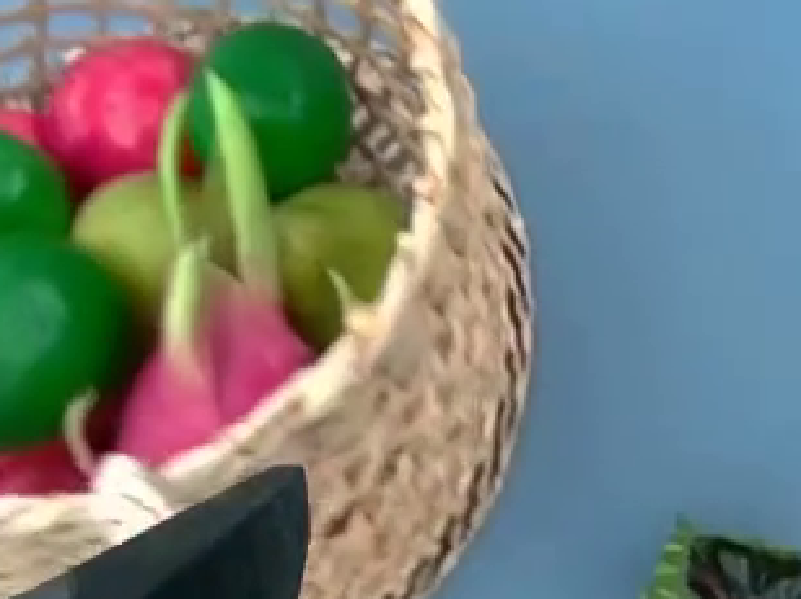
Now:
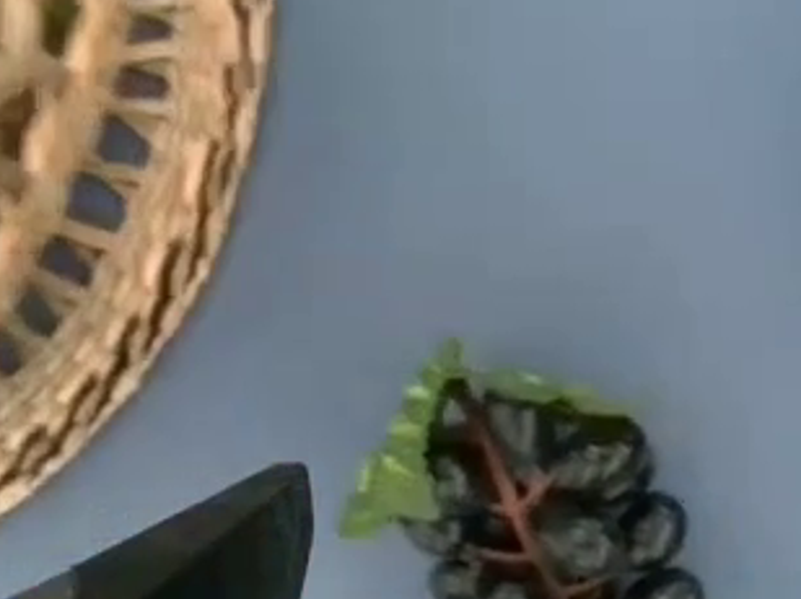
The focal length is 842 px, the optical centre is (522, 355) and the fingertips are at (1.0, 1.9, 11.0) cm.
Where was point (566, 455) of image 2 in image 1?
[767, 586]
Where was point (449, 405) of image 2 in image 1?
[691, 557]
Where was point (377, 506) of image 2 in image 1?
out of view
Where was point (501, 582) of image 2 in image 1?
out of view
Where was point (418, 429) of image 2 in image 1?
[678, 570]
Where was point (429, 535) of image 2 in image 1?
out of view
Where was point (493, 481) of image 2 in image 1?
out of view
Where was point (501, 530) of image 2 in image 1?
out of view
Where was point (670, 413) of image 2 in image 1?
out of view
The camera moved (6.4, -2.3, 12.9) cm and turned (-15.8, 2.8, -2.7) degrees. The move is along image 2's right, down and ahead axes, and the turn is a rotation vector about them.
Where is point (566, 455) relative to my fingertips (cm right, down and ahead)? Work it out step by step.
Match in image 1: (767, 586)
Lens distortion: small
With the camera's turn undone = (767, 586) rotated by (15.8, -2.8, 2.7) degrees = (709, 357)
Disparity in x = 709 - 566 = 143 px
Pixels from centre = 709 - 522 = 187 px
Depth = (focal length * move right - pixels from centre * move ahead) / disparity = (842 * 6.4 - 187 * 12.9) / 143 = (5388.8 - 2412.3) / 143 = 2976.5 / 143 = 20.8 cm
Right of the camera = (x - centre x) * depth / focal length = (566 - 522) * 20.8 / 842 = 1.1 cm
Down from the camera = (y - centre y) * depth / focal length = (455 - 355) * 20.8 / 842 = 2.5 cm
From the fingertips = (right, down, depth) - fingertips = (1.1, 2.5, 20.8) - (1.0, 1.9, 11.0) = (0.1, 0.6, 9.8) cm
Between the fingers? no
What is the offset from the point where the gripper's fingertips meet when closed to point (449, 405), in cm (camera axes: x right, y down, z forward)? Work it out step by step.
Match in image 1: (691, 557)
Lens distortion: small
With the camera's turn undone = (691, 557) rotated by (15.8, -2.8, 2.7) degrees = (640, 327)
Disparity in x = 640 - 449 = 191 px
Pixels from centre = 640 - 522 = 118 px
Depth = (focal length * move right - pixels from centre * move ahead) / disparity = (842 * 6.4 - 118 * 12.9) / 191 = (5388.8 - 1522.2) / 191 = 3866.6 / 191 = 20.2 cm
Right of the camera = (x - centre x) * depth / focal length = (449 - 522) * 20.2 / 842 = -1.8 cm
Down from the camera = (y - centre y) * depth / focal length = (405 - 355) * 20.2 / 842 = 1.2 cm
From the fingertips = (right, down, depth) - fingertips = (-1.8, 1.2, 20.2) - (1.0, 1.9, 11.0) = (-2.8, -0.7, 9.2) cm
Between the fingers? no
